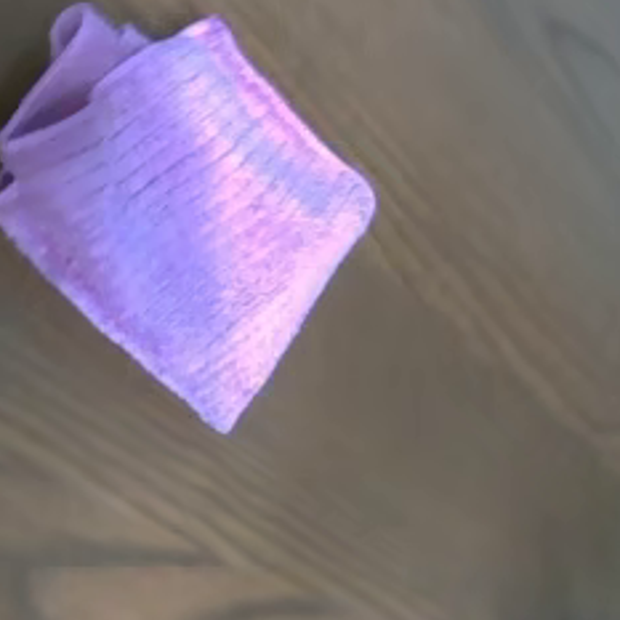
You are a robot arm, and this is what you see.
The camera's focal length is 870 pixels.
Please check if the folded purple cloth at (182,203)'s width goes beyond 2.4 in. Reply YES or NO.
YES.

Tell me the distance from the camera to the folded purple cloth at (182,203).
Roughly 13.1 in.

